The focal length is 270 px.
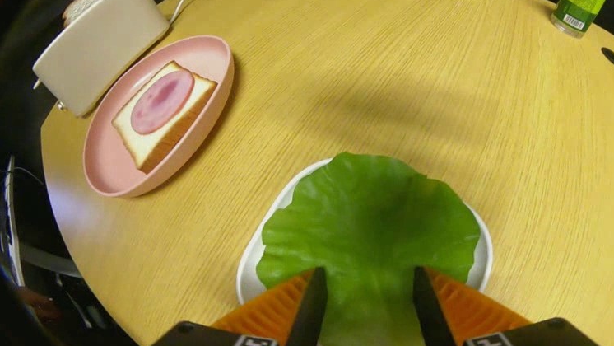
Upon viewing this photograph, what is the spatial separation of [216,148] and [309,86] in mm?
108

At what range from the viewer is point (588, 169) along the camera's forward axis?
0.438 ft

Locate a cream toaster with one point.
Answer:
[100,44]

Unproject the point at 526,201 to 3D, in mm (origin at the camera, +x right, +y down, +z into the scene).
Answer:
(155, 25, 146)

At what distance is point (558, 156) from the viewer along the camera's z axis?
0.485 feet

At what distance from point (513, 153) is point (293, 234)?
0.18 m

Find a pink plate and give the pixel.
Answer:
(112, 175)

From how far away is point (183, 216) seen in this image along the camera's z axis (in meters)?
0.22

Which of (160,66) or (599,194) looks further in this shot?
(160,66)

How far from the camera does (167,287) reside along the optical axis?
0.666 ft

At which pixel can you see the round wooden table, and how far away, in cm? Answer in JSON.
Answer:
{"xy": [416, 94], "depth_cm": 20.6}

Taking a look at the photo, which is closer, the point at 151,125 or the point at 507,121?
the point at 507,121

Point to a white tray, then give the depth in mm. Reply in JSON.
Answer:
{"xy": [249, 265], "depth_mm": 182}

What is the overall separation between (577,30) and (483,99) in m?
0.26

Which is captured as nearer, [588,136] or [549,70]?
[588,136]

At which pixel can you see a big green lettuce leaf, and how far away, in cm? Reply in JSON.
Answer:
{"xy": [367, 225], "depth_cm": 15.9}

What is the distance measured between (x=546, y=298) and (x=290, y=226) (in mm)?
193

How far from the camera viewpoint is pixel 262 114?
9.56 inches

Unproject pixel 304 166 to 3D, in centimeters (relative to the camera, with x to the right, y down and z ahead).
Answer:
(-0.2, -0.5, 20.9)

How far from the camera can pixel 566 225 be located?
12.7cm

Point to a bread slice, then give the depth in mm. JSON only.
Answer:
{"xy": [157, 138], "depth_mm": 232}

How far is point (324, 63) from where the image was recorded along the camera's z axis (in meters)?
0.25

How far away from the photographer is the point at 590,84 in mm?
156
